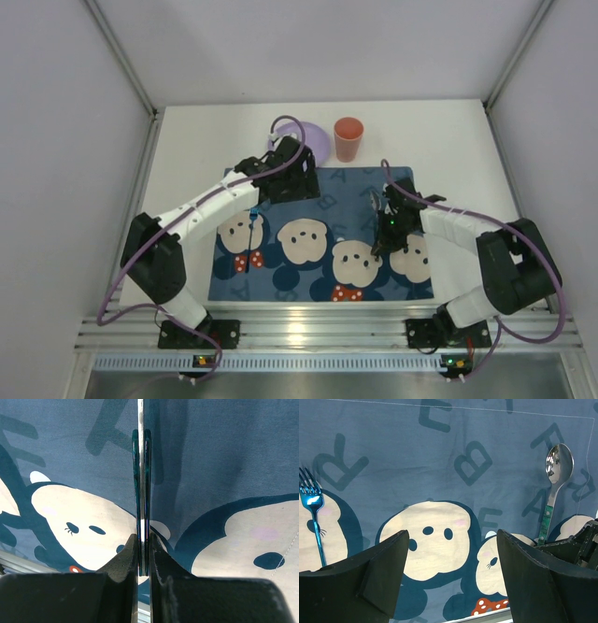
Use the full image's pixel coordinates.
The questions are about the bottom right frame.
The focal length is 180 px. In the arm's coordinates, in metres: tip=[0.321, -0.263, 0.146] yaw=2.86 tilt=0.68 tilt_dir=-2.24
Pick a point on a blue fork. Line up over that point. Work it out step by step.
Blue fork: at (312, 504)
Spot straight below the gripper: (428, 504)
Error right in the image ≈ -0.147 m
Error up in the image ≈ 0.011 m
Image right, in the arm's axes = (cos(yaw), sin(yaw)) = (cos(2.86), sin(2.86)) = (-0.961, 0.278)
Image up, in the arm's axes = (-sin(yaw), cos(yaw)) = (-0.278, -0.961)
Move = error right * image right + error up * image up = -0.147 * (-0.961, 0.278) + 0.011 * (-0.278, -0.961) = (0.138, -0.051) m
Goal = tip + move = (0.321, -0.263) + (0.138, -0.051) = (0.459, -0.314) m
Distance to move = sqrt(0.138^2 + (-0.051)^2) = 0.147 m
Already lined up (within 0.02 m)? 0.147 >= 0.02, so no
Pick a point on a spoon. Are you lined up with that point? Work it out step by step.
Spoon: at (553, 462)
Spot straight below the gripper: (428, 504)
Error right in the image ≈ 0.210 m
Error up in the image ≈ 0.059 m
Image right, in the arm's axes = (cos(yaw), sin(yaw)) = (cos(2.86), sin(2.86)) = (-0.961, 0.278)
Image up, in the arm's axes = (-sin(yaw), cos(yaw)) = (-0.278, -0.961)
Move = error right * image right + error up * image up = 0.210 * (-0.961, 0.278) + 0.059 * (-0.278, -0.961) = (-0.218, 0.002) m
Goal = tip + move = (0.321, -0.263) + (-0.218, 0.002) = (0.103, -0.261) m
Distance to move = sqrt((-0.218)^2 + 0.002^2) = 0.218 m
Lined up (within 0.02 m)? 0.218 >= 0.02, so no
